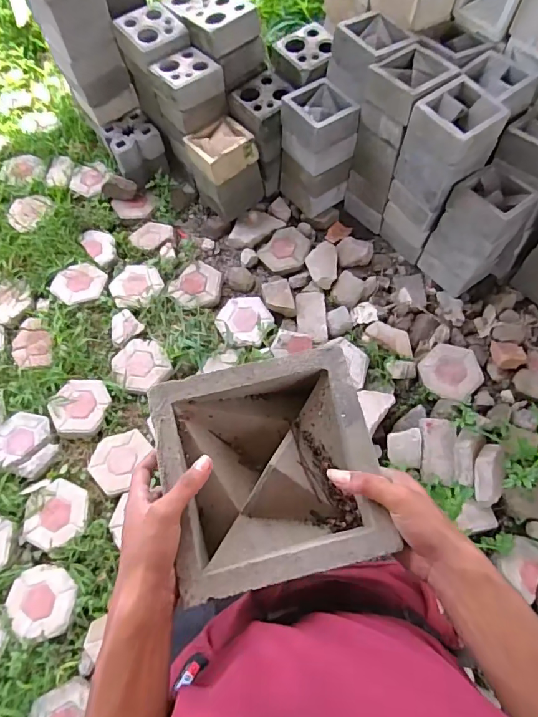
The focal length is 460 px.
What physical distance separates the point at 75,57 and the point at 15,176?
2.061ft

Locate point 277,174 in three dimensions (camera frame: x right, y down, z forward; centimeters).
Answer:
(3.3, -74.9, 186.1)

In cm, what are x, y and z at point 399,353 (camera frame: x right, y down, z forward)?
(47.1, -1.9, 164.1)

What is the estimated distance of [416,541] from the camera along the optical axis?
15.70 inches

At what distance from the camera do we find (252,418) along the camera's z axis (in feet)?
1.540

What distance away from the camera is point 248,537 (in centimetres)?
42.9

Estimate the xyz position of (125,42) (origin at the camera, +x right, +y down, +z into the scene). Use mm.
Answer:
(-536, -1183, 1706)

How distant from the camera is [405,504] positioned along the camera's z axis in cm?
39.9

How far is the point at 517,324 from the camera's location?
1.640m

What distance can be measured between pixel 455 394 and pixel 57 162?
78.01 inches

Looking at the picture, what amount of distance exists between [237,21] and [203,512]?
1.738 metres

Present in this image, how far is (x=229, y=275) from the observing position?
1.811m

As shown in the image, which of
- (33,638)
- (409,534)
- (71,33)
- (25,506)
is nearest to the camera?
(409,534)

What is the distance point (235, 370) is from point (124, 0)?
85.67 inches

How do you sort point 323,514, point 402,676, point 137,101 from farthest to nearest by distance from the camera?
point 137,101 → point 323,514 → point 402,676

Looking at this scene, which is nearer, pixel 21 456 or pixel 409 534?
pixel 409 534

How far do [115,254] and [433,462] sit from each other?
146.5cm

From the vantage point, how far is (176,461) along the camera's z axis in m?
0.425

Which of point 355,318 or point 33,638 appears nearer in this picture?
point 33,638

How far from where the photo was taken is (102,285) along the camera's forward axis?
183.3cm

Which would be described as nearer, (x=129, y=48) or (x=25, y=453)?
(x=25, y=453)

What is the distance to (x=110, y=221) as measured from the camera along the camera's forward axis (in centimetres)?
198.8

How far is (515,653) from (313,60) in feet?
5.910
